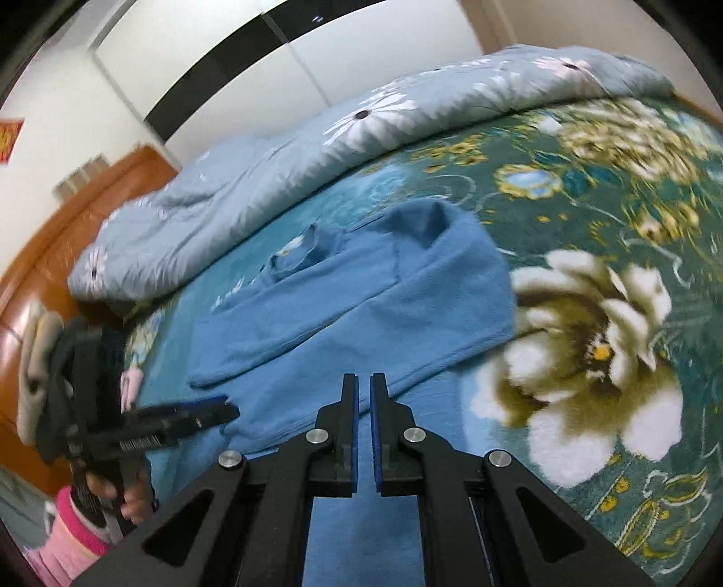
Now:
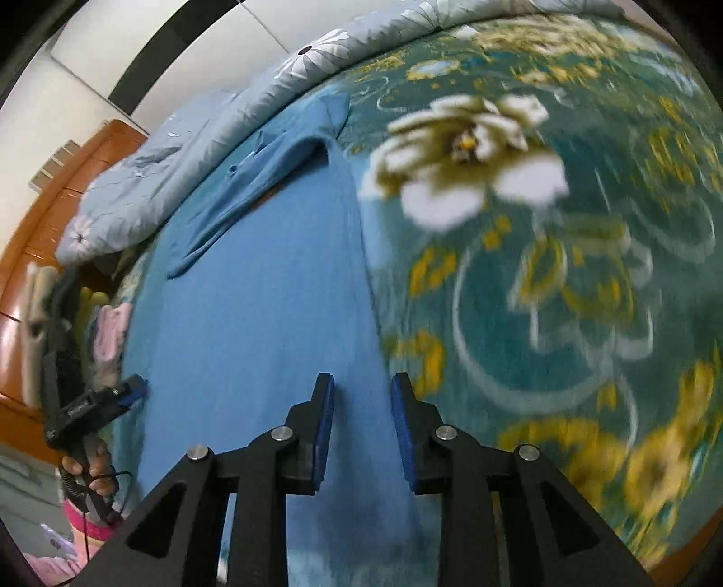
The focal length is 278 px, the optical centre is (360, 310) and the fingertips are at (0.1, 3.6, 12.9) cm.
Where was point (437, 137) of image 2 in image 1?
[566, 331]
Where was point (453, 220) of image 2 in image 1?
[580, 477]
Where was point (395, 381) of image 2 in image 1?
out of view
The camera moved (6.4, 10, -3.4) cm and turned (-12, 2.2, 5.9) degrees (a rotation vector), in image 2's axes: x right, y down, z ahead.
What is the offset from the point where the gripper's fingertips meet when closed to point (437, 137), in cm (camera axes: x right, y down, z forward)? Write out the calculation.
Same point in image 1: (566, 331)
Lens distortion: too large to triangulate
Estimated depth: about 17.3 cm
Right of the camera: about 5.8 cm
Down from the camera: about -12.9 cm
From the fingertips = (right, down, depth) - fingertips = (5.8, -12.9, 17.3) - (0.1, 3.6, 12.9) = (5.7, -16.5, 4.4) cm
Between the fingers? no
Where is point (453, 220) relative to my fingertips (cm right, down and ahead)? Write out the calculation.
Same point in image 1: (580, 477)
Lens distortion: too large to triangulate
Estimated depth: about 13.9 cm
Right of the camera: about 5.0 cm
Down from the camera: about -4.9 cm
From the fingertips = (right, down, depth) - fingertips = (5.0, -4.9, 13.9) - (0.1, 3.6, 12.9) = (4.9, -8.5, 1.0) cm
Between the fingers? no
